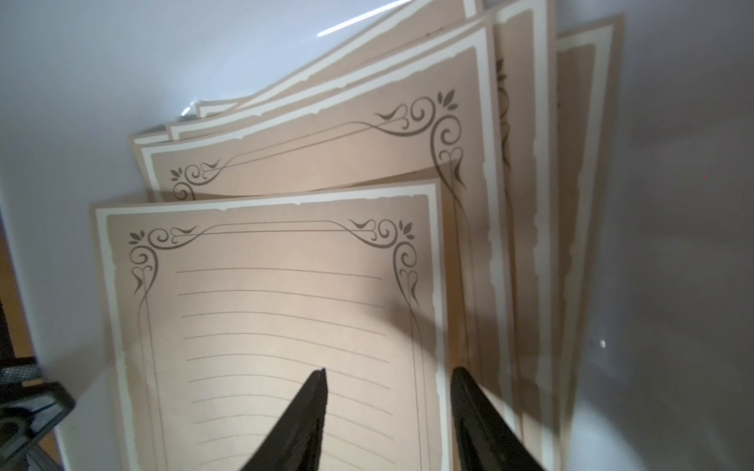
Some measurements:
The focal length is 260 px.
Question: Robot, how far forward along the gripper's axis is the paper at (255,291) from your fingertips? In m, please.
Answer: 0.046 m

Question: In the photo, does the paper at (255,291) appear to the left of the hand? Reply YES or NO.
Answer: YES

